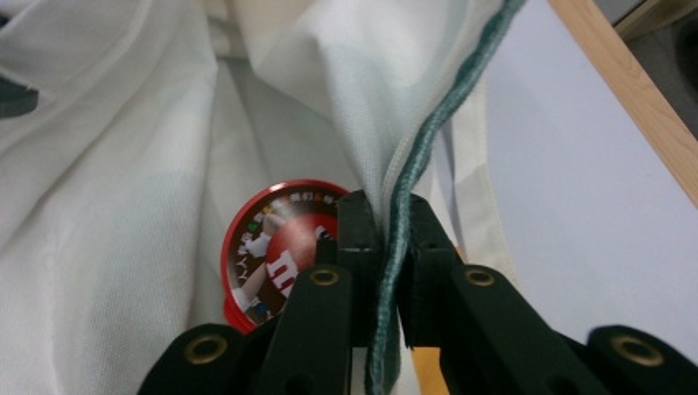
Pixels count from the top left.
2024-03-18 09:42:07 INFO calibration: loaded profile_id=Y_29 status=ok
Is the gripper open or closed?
The gripper is closed, pinching the edge of the fabric.
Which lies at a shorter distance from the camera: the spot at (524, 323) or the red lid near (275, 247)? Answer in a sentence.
Pretty sure it's the spot at (524, 323).
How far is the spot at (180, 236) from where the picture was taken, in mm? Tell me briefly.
166 mm or so.
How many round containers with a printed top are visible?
There is one round container with a printed top.
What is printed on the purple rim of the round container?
The rim of the round container is red, not purple.
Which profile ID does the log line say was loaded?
The log line says profile Y_29 was loaded.
